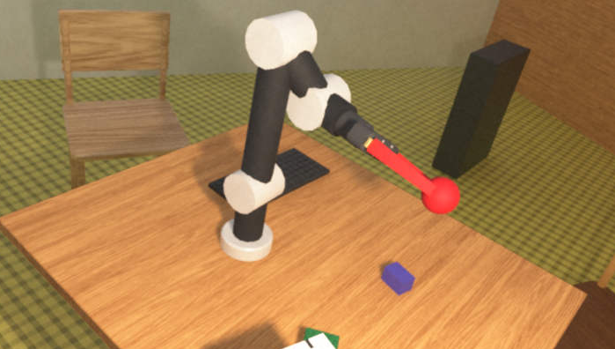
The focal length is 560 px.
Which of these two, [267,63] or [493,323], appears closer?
[267,63]

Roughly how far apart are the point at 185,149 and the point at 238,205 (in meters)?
0.432

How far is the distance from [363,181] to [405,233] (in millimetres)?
208

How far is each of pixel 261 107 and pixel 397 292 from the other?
47.0 cm

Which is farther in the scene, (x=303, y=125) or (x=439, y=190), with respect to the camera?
(x=303, y=125)

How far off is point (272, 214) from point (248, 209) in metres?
0.223

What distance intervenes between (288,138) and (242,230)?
0.517m

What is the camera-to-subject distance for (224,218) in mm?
1247

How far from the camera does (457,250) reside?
129.8 centimetres

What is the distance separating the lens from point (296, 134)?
1.620m

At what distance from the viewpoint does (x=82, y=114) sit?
7.231 feet

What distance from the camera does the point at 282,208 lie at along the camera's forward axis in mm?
1314

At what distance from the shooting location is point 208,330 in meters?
0.982

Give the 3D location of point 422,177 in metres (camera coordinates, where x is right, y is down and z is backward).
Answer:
(0.170, 0.004, -0.838)

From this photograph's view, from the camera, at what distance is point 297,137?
160.8 cm

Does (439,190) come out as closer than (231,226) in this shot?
Yes

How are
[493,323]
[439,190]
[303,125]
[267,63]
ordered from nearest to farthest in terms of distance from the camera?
[439,190]
[267,63]
[303,125]
[493,323]

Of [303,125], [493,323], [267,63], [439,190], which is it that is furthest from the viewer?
[493,323]

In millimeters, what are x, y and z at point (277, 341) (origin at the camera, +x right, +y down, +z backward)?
(-53, 293, -990)

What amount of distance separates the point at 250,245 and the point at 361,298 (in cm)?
24.3

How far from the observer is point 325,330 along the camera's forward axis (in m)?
1.031

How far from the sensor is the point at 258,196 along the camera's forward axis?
3.458ft

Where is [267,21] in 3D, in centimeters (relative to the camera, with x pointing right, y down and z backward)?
(-6.2, -24.1, -87.9)
